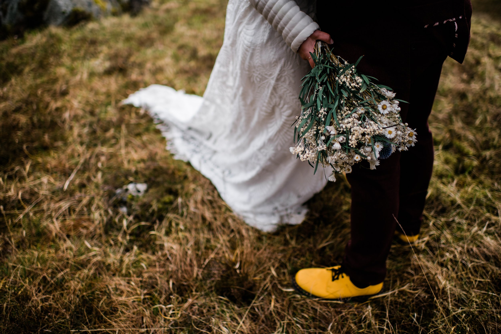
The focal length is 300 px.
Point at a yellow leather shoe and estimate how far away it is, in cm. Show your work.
Location: (331, 285)
Edges: (293, 278), (379, 292)
Span in the image = sqrt((379 - 293)^2 + (292 - 278)^2) = 87 px
True span ≈ 29.2 cm
Distance = focal length * true span / span in the image = 300 * 29.2 / 87 = 100.7 cm
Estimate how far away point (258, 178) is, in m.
1.278
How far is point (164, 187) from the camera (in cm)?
138.9
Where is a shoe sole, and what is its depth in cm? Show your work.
Location: (341, 300)
Edges: (294, 289), (385, 292)
Span in the image = sqrt((385 - 294)^2 + (292 - 289)^2) = 91 px
True span ≈ 30.7 cm
Distance = focal length * true span / span in the image = 300 * 30.7 / 91 = 101.2 cm
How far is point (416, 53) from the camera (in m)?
0.708
